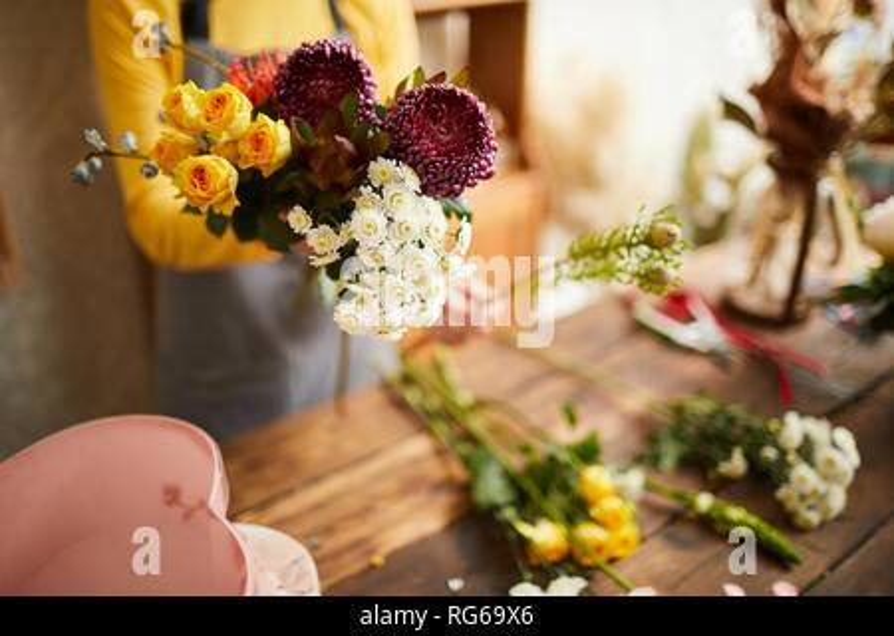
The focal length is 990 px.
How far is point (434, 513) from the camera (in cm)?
125.8
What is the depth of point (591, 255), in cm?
113.8
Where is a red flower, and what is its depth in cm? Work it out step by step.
Location: (442, 138)
Endpoints: (404, 92), (477, 181)
Span in pixels = √((477 - 404)² + (181 - 92)²) = 115 px
True span ≈ 11.0 cm
Depth = focal length × true span / span in pixels = 990 × 11.0 / 115 = 94.7 cm
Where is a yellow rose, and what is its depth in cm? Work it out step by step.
Location: (207, 183)
Endpoints: (177, 165), (237, 201)
Span in pixels = √((237 - 177)² + (201 - 165)²) = 70 px
True span ≈ 6.5 cm
Depth = focal length × true span / span in pixels = 990 × 6.5 / 70 = 91.9 cm
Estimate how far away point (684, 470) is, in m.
1.34
